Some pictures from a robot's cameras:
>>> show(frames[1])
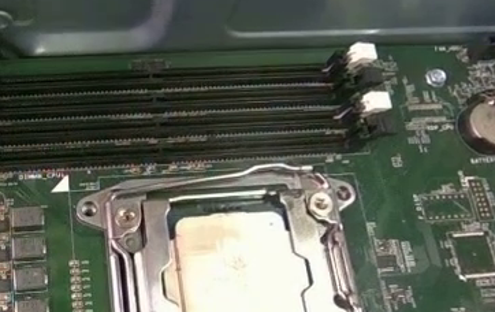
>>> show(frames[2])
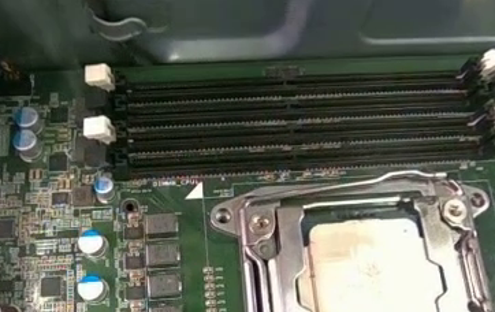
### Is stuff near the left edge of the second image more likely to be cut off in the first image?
Yes.

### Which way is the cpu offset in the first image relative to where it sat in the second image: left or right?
Left.

